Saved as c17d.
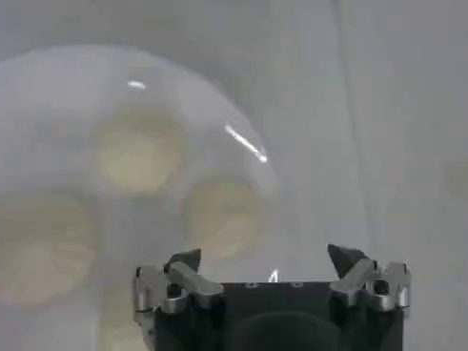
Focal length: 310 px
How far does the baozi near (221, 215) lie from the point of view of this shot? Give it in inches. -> 13
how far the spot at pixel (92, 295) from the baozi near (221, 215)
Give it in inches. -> 5
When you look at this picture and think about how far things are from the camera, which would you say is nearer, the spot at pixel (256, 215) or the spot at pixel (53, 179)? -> spot at pixel (53, 179)
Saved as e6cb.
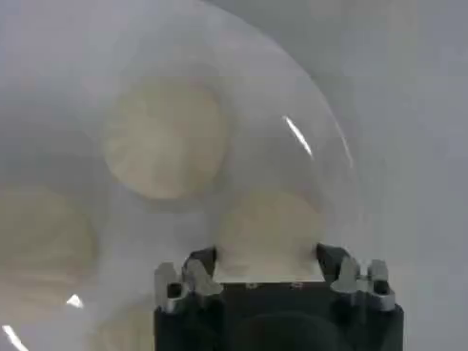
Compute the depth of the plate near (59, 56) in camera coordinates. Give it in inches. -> 8
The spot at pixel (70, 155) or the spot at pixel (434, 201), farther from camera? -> spot at pixel (434, 201)
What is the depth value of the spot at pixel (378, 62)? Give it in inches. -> 10
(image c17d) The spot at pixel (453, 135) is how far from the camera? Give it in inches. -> 14
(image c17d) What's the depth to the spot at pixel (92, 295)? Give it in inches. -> 10
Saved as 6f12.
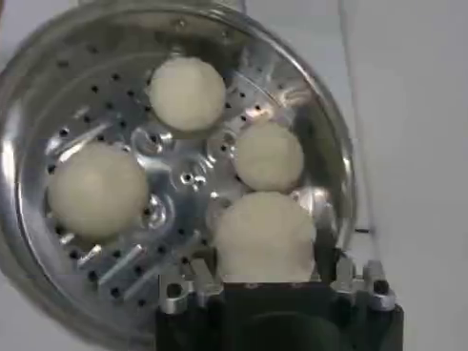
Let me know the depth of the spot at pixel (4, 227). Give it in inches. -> 8
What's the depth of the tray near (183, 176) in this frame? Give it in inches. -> 12
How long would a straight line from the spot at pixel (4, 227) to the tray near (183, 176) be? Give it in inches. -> 6
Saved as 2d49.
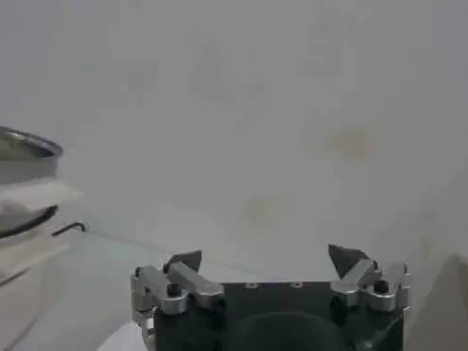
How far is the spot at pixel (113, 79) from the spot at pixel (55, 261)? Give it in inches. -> 14
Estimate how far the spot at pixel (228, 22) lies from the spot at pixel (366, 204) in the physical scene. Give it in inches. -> 18
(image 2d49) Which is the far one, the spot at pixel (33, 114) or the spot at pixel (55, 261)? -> spot at pixel (33, 114)
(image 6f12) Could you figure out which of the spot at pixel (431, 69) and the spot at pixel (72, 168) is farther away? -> spot at pixel (431, 69)
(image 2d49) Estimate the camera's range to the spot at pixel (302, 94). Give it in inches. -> 24
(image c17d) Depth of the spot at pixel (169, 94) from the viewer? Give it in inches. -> 12
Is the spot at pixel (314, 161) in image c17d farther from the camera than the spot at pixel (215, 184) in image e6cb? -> yes
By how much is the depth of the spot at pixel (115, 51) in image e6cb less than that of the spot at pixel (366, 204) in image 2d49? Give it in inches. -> 16
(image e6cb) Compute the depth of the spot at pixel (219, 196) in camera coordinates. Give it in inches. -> 9
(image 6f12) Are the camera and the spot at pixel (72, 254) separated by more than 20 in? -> no
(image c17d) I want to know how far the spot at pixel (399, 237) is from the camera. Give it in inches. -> 16
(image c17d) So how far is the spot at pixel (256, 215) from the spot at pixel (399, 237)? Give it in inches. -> 8
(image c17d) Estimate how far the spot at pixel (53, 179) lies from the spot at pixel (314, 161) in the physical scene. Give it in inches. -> 12
